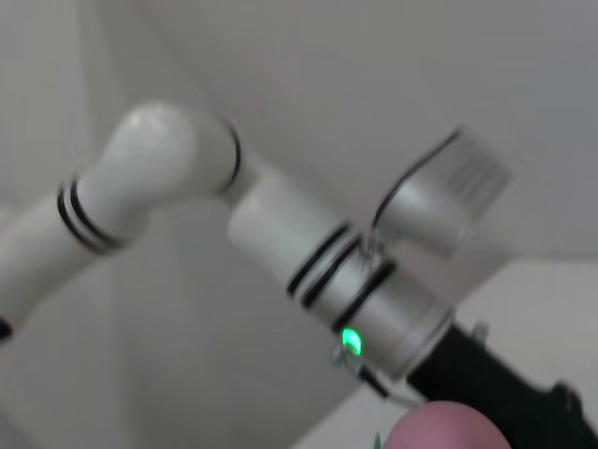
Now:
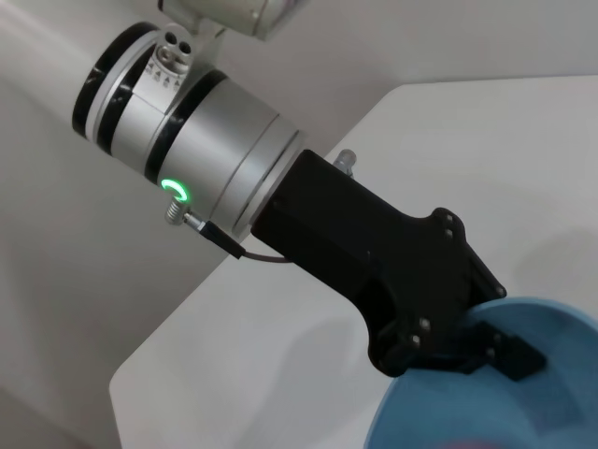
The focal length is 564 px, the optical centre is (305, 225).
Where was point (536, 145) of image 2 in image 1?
out of view
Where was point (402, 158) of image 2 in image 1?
[526, 322]
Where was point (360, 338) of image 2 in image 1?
out of view
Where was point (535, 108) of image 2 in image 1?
out of view
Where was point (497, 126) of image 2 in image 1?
out of view
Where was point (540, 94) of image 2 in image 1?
out of view
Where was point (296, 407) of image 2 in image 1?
out of view
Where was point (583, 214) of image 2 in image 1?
out of view
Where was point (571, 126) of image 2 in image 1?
out of view
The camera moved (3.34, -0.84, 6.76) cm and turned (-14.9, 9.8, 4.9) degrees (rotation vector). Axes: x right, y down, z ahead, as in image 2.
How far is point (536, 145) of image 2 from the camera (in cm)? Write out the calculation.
In image 1: out of view, so can't triangulate
Estimated depth ≈ 51.8 cm
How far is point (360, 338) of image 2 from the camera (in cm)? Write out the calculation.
In image 1: out of view, so can't triangulate
Estimated depth ≈ 47.8 cm
